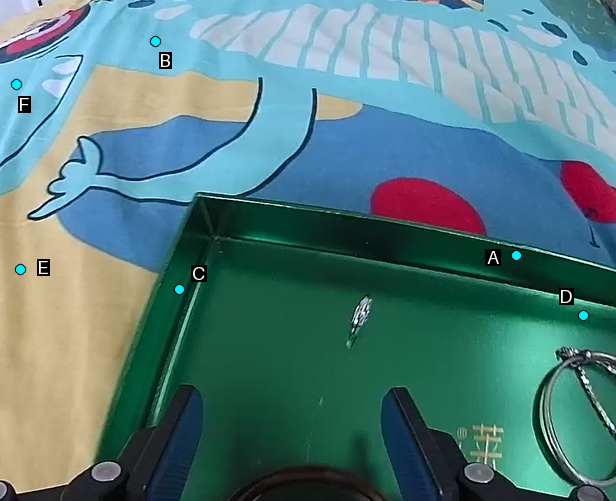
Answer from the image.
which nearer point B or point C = point C
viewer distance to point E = 198 millimetres
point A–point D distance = 60 millimetres
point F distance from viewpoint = 352 millimetres
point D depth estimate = 178 millimetres
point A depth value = 173 millimetres
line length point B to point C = 324 millimetres
